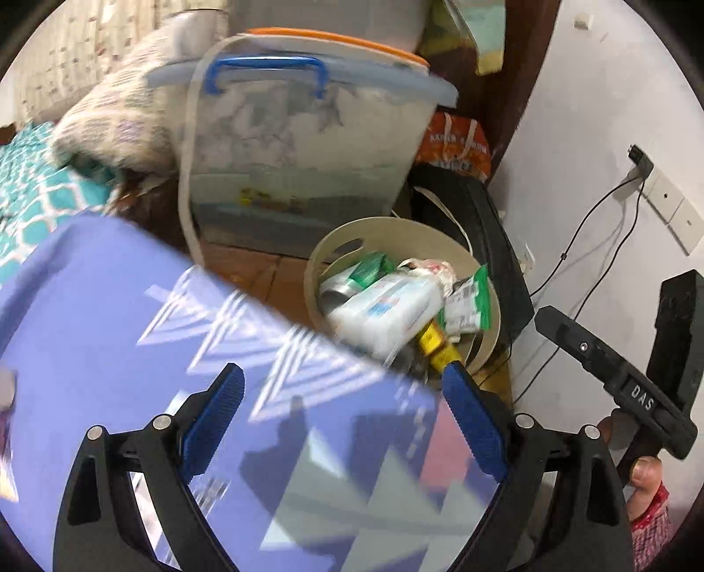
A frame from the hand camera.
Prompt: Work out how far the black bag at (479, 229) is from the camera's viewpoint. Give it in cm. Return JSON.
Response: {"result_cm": 67.0}

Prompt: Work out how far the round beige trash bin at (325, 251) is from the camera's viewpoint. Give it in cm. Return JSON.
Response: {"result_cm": 28.4}

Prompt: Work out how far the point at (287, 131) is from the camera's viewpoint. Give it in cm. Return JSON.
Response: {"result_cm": 31.0}

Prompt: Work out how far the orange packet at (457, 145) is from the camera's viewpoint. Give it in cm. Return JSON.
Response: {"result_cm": 87.4}

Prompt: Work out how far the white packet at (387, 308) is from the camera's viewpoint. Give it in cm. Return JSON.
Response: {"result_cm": 22.0}

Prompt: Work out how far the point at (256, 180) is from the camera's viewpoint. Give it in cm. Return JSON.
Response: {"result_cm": 38.0}

